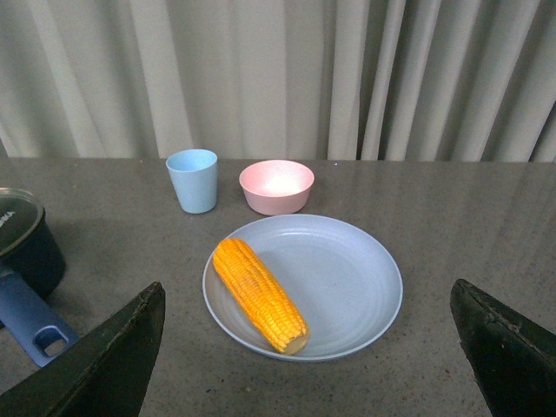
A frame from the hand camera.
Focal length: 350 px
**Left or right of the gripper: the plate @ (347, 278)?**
It's right for the plate @ (347, 278).

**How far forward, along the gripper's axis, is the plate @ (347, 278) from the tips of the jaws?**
Estimated 25.2 centimetres.

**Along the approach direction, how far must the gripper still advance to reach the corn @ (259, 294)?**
About 18.2 centimetres.

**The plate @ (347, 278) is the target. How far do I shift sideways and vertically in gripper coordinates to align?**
You'd move 7.7 centimetres to the right and 21.3 centimetres down.

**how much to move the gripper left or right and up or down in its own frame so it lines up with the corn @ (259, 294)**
Aligning the claw with the corn @ (259, 294) in the gripper frame takes 2.7 centimetres to the left and 17.5 centimetres down.

